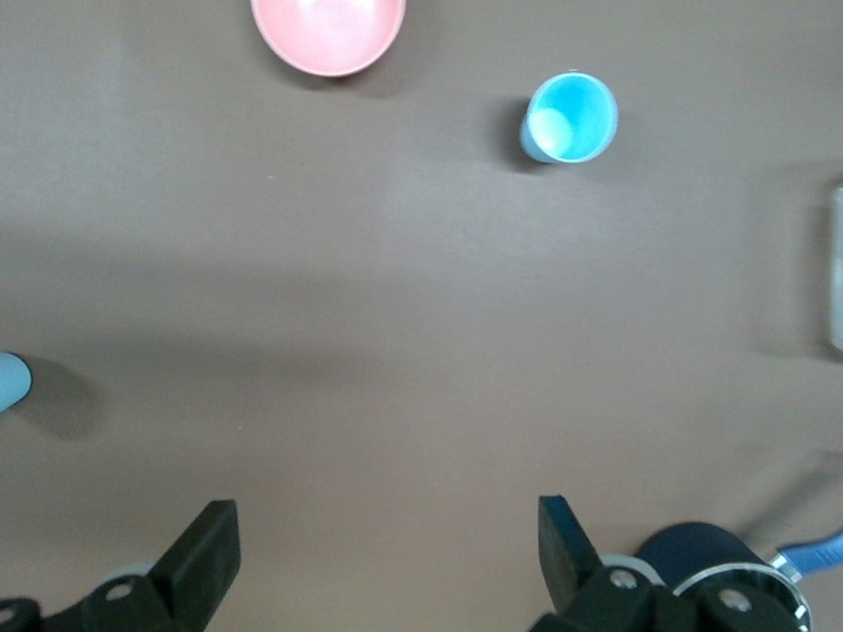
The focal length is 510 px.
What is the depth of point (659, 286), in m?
0.557
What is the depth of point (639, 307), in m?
0.560
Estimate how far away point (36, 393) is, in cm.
55.6
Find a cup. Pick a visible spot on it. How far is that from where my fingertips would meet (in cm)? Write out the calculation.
Where the fingertips would meet: at (391, 503), depth ~ 16.4 cm
Cup: at (569, 125), depth ~ 51.9 cm
Ahead = object depth - fingertip depth = 51.9 - 16.4 = 35.5 cm
Right of the fingertips ~ 15.9 cm
Down from the fingertips ~ -25.6 cm
Straight-line distance = sqrt(ahead**2 + right**2 + down**2) = sqrt(35.5**2 + 15.9**2 + (-25.6)**2) = 46.6 cm
